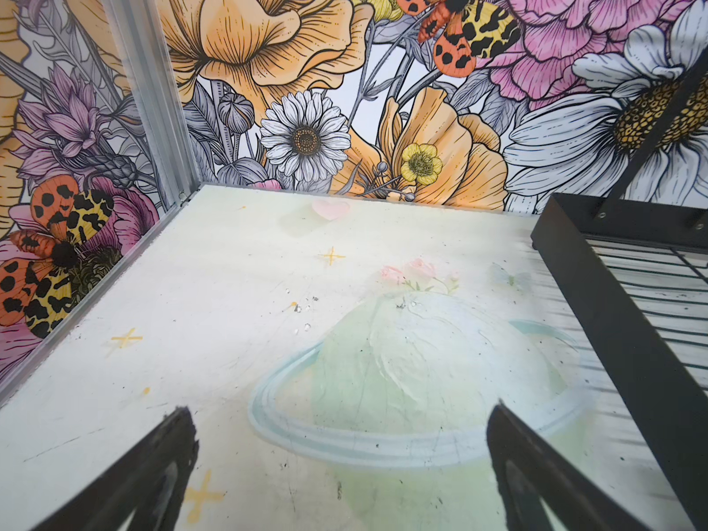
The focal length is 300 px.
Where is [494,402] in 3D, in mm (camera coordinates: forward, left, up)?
(227, -103, -94)

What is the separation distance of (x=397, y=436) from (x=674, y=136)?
0.491 m

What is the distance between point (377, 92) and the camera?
0.376 metres

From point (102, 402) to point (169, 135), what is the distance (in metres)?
0.334

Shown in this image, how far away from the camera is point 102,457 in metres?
0.179

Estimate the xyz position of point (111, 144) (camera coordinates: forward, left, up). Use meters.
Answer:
(0.330, 0.282, 0.131)

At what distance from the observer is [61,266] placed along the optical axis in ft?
0.941

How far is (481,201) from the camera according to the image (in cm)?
45.8

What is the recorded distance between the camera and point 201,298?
27.3cm

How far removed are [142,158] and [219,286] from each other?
235mm

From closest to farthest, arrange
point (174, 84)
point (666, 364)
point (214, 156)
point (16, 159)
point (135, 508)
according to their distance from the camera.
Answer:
point (135, 508) → point (666, 364) → point (16, 159) → point (174, 84) → point (214, 156)

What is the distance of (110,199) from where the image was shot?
33.7 cm

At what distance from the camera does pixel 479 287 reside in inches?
12.35

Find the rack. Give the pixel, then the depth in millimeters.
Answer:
(617,331), 221 millimeters

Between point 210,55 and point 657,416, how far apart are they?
52.0 centimetres

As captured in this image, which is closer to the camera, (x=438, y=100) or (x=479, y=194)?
(x=438, y=100)

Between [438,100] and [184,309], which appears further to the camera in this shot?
[438,100]

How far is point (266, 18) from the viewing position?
336 mm
